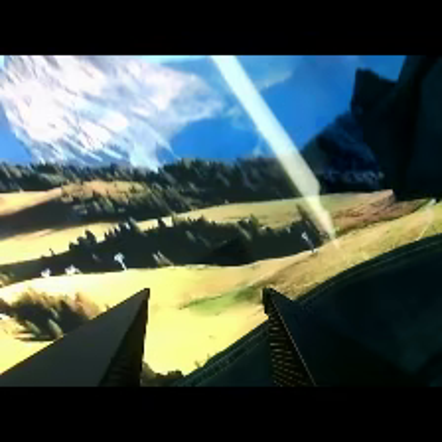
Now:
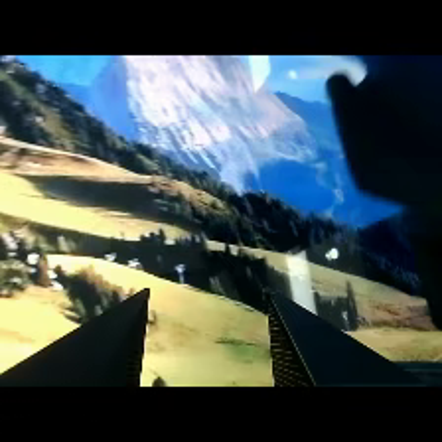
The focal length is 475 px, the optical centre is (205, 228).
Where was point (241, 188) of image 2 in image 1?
[156, 164]
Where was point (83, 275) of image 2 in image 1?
[26, 298]
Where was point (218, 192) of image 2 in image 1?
[133, 176]
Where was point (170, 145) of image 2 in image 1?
[69, 153]
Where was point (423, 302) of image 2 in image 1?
[387, 194]
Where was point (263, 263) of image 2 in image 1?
[202, 222]
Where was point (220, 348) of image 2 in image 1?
[186, 312]
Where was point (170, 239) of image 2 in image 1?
[100, 236]
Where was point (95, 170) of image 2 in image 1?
[3, 204]
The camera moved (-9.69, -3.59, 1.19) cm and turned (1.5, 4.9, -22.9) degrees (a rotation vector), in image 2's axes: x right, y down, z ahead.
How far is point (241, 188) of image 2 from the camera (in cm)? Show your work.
Same point in image 1: (156, 164)
Lens distortion: small
Without the rotation = (156, 164) rotated by (-1.5, -4.9, 22.9) degrees = (142, 154)
Parallax in x = 142 - 241 = -99 px
Pixels from centre = 142 - 205 = -63 px
Depth = (focal length · move right - pixels from centre · move ahead) / parallax = (475 · (-9.69) - (-63) · 1.19) / (-99) = (-4602.75 - (-74.97)) / (-99) = -4527.78 / (-99) = 45.7 cm
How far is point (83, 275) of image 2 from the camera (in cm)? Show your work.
Same point in image 1: (26, 298)
Lens distortion: small
Without the rotation = (26, 298) rotated by (-1.5, -4.9, 22.9) degrees = (-38, 227)
Parallax in x = -38 - 83 = -121 px
Pixels from centre = -38 - 205 = -243 px
Depth = (focal length · move right - pixels from centre · move ahead) / parallax = (475 · (-9.69) - (-243) · 1.19) / (-121) = (-4602.75 - (-289.17)) / (-121) = -4313.58 / (-121) = 35.6 cm
